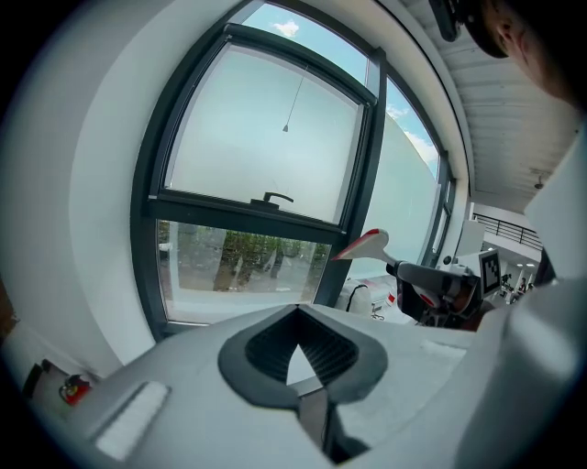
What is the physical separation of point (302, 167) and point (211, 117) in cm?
43.9

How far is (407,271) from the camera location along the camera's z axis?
0.161 meters

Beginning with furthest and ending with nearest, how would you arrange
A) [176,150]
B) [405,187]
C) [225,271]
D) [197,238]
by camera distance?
[405,187] > [225,271] > [197,238] > [176,150]

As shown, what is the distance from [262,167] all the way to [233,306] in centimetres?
72.7

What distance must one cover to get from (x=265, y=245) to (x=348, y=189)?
0.512 meters

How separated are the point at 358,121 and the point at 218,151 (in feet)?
2.446

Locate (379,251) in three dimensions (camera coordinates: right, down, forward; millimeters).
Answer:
(123, 24, 184)

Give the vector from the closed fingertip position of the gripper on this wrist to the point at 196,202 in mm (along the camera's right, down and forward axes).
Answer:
(-340, -163, 292)

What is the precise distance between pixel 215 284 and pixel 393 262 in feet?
2.388

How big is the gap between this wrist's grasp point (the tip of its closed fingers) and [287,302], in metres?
0.807

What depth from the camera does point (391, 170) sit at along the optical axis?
0.860 metres

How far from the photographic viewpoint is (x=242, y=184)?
51.8 cm

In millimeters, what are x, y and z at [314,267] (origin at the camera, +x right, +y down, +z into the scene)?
(114, 193, 824)

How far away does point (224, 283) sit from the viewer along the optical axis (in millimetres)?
630

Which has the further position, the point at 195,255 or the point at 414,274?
the point at 195,255

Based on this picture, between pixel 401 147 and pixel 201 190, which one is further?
pixel 401 147

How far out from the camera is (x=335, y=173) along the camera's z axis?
67.5 cm

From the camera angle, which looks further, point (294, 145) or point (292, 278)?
point (292, 278)

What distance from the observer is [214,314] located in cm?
64.5

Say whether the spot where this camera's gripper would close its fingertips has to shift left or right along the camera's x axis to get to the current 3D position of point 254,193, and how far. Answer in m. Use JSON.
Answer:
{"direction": "left", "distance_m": 0.178}

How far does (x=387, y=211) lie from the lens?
944 millimetres

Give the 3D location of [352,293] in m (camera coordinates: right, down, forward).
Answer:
(0.352, 0.359, 0.779)

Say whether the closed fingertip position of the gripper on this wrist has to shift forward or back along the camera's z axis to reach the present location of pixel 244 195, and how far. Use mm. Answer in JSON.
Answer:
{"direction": "forward", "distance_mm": 423}

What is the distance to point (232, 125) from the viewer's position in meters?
0.434

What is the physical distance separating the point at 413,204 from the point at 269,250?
1.436 meters

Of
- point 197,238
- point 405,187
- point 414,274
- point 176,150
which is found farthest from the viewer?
point 405,187

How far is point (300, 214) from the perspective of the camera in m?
0.614
